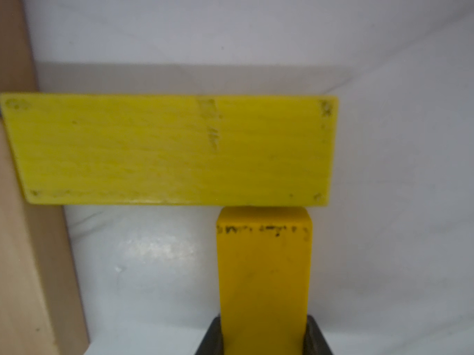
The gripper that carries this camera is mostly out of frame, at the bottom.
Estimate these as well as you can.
Relative to my fingers, the yellow crossbar at pixel column 170, row 147 is on my left.
For the arm to point straight at the yellow block at pixel column 263, row 266, its up/down shift in the gripper's own frame is 39mm up.
